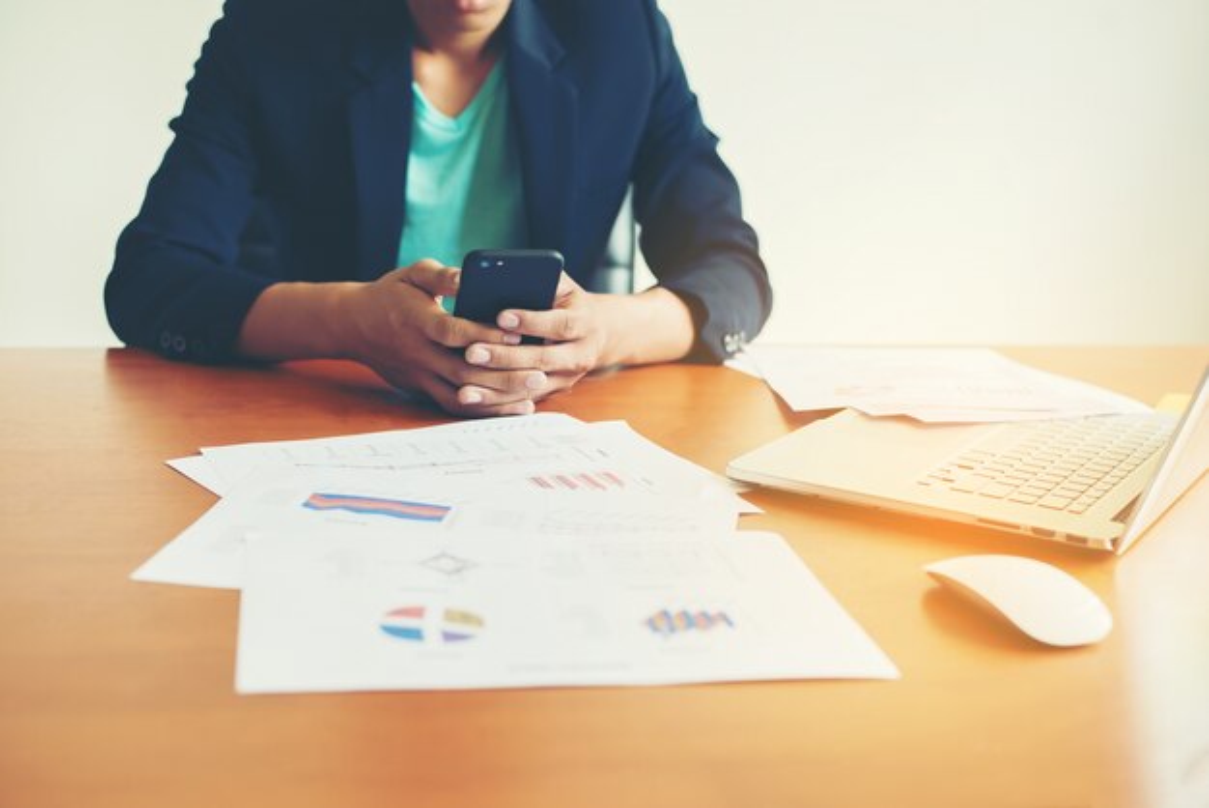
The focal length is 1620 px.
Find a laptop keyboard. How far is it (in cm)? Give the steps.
Location: (1053, 461)
Edges: (920, 484), (1169, 439)
Size in pixels = √((1169 - 920)² + (484 - 439)²) = 253 px
True size ≈ 14.7 cm
Distance from the camera = focal length · true size / size in pixels = 1620 · 14.7 / 253 = 94.1 cm
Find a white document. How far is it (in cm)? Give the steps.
Location: (537, 613)
Edges: (242, 613), (868, 636)
Size in pixels = √((868 - 242)² + (636 - 613)²) = 626 px
True size ≈ 28.0 cm
Distance from the camera = focal length · true size / size in pixels = 1620 · 28.0 / 626 = 72.5 cm
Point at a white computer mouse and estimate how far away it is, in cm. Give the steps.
Location: (1030, 596)
Edges: (927, 565), (1111, 629)
Size in pixels = √((1111 - 927)² + (629 - 565)²) = 195 px
True size ≈ 8.9 cm
Distance from the camera = focal length · true size / size in pixels = 1620 · 8.9 / 195 = 73.9 cm
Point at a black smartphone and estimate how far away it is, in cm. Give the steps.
Location: (506, 283)
Edges: (454, 302), (561, 269)
Size in pixels = √((561 - 454)² + (302 - 269)²) = 112 px
True size ≈ 7.2 cm
Distance from the camera = focal length · true size / size in pixels = 1620 · 7.2 / 112 = 104.1 cm
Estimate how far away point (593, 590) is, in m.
0.745
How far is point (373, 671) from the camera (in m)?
0.677
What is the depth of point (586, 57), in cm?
143.8
